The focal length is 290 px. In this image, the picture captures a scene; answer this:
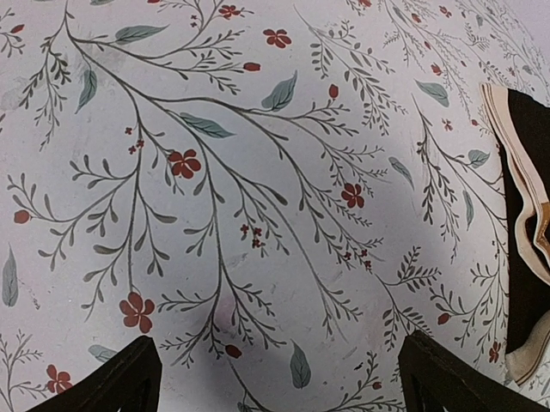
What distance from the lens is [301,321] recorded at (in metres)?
0.136

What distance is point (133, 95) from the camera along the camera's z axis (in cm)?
13.3

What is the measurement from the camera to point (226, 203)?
13.6 cm

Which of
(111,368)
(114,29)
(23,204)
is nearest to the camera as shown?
(111,368)

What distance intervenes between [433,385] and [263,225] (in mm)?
100

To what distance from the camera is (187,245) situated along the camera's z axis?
12.9cm

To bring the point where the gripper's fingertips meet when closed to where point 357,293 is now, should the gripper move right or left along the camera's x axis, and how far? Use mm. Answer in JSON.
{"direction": "right", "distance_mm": 41}

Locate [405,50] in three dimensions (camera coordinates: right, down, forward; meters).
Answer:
(0.097, -0.116, 0.185)

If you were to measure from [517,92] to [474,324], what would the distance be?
223 mm

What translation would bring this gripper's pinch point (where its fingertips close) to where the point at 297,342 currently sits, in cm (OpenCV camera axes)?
(0.9, 1.6, 4.0)

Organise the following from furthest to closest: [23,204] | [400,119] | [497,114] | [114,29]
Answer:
[497,114] → [400,119] → [114,29] → [23,204]

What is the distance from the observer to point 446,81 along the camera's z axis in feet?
0.628

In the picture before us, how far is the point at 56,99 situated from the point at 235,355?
16.3 cm

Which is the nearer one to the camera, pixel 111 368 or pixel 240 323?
pixel 111 368

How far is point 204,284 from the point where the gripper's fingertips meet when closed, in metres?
0.051

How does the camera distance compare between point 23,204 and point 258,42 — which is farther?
point 258,42

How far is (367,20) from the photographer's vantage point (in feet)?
0.594

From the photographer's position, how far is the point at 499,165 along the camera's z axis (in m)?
0.194

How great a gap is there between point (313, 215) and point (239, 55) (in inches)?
3.88

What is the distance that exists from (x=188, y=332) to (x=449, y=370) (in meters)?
0.108

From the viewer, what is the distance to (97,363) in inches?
4.25

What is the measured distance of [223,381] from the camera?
0.122 m

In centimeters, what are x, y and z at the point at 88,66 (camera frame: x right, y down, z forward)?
(-10.5, -7.7, 12.8)

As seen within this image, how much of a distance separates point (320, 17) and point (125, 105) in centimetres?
13.7

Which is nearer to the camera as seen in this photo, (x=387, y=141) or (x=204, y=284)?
(x=204, y=284)

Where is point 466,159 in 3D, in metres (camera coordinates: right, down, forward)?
(0.139, -0.033, 0.182)

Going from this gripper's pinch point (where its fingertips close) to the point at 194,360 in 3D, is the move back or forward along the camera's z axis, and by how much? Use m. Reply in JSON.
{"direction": "forward", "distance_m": 0.027}
